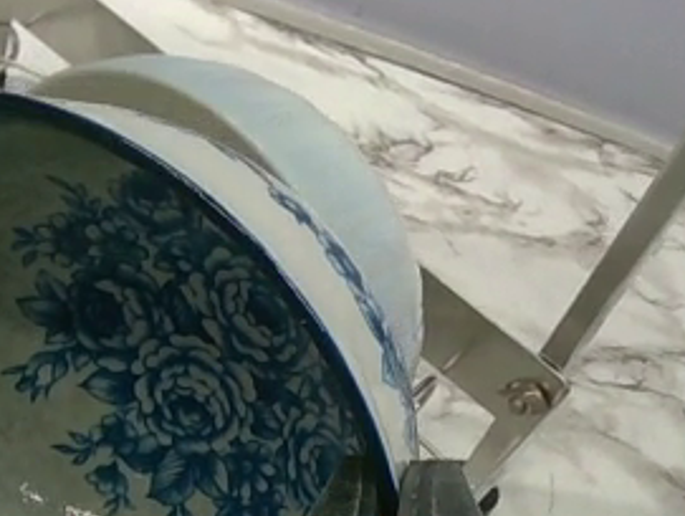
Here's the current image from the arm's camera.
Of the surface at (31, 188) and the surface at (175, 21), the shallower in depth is the surface at (31, 188).
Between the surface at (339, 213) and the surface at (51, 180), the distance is 6 centimeters.
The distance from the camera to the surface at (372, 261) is 21 centimeters.
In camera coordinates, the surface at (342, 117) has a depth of 52 centimeters.
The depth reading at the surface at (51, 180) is 17 centimeters.
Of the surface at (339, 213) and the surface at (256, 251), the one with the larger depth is the surface at (339, 213).
